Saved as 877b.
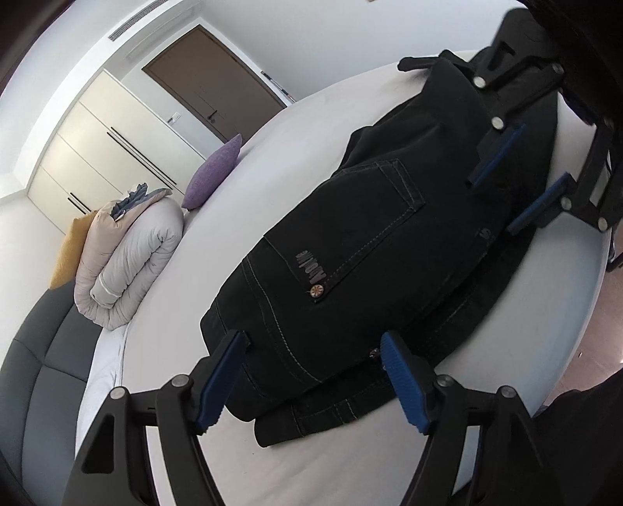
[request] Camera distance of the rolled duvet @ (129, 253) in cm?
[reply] 75.0 cm
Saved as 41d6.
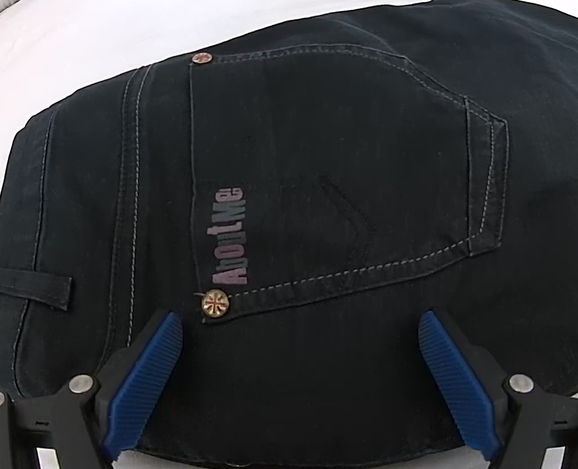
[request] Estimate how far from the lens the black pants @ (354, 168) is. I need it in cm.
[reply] 13.2 cm
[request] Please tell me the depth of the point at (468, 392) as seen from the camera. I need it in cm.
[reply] 6.8 cm
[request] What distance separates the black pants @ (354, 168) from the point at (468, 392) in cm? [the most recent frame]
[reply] 9.2 cm
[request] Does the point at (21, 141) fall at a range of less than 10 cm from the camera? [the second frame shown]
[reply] no
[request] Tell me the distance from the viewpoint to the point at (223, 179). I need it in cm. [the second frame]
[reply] 13.3 cm
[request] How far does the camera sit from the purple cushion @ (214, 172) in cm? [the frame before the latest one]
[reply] 94.5 cm
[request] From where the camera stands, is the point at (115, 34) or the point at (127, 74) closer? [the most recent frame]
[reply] the point at (127, 74)
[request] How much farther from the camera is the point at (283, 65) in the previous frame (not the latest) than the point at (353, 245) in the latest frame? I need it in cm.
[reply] 181.2 cm
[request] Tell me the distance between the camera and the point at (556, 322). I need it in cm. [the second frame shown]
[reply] 9.8 cm
